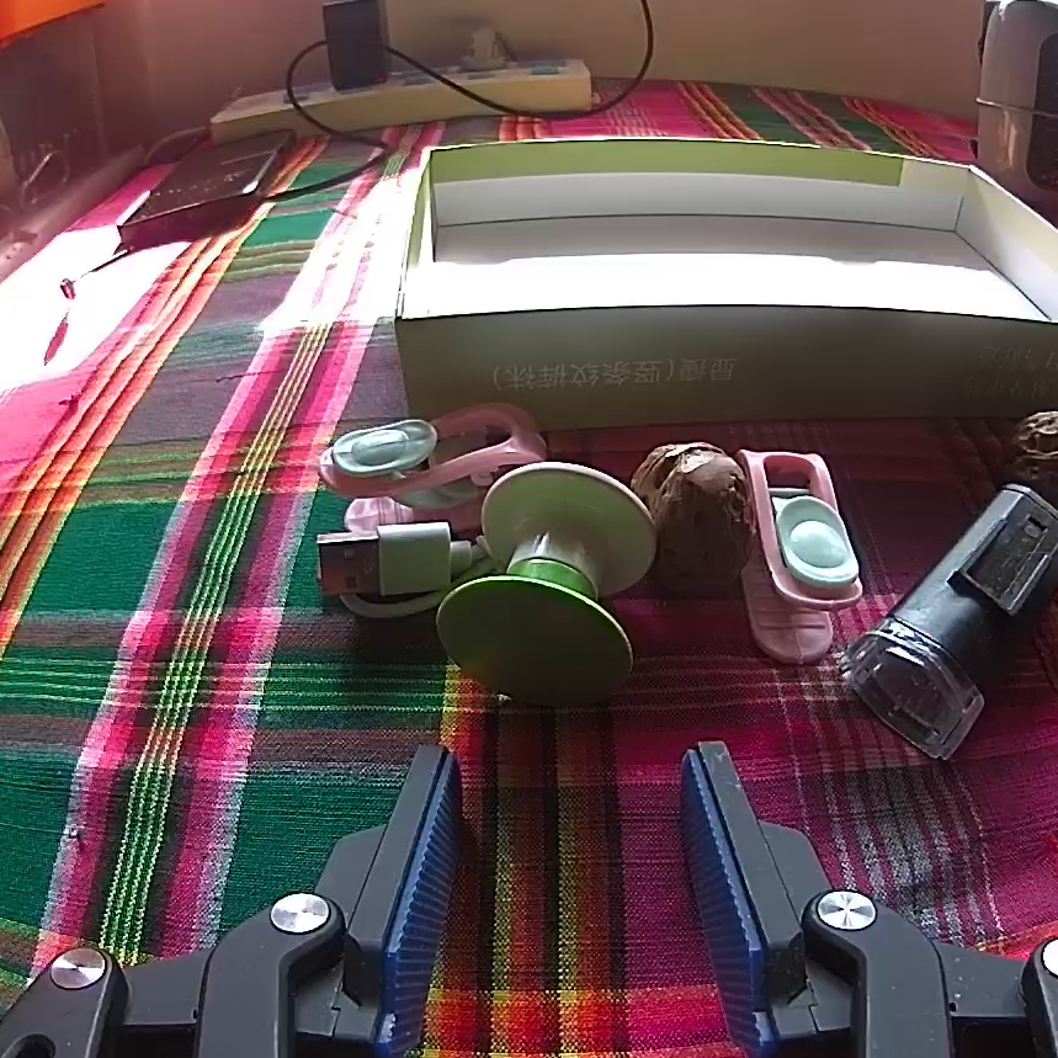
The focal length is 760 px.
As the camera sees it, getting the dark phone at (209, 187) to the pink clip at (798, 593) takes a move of 0.223 m to the right, 0.200 m down and 0.188 m back.
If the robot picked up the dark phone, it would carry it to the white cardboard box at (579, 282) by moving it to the right in the frame.
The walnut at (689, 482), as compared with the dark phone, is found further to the right in the image.
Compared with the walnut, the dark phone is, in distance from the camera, farther.
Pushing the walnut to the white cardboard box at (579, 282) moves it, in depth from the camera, farther
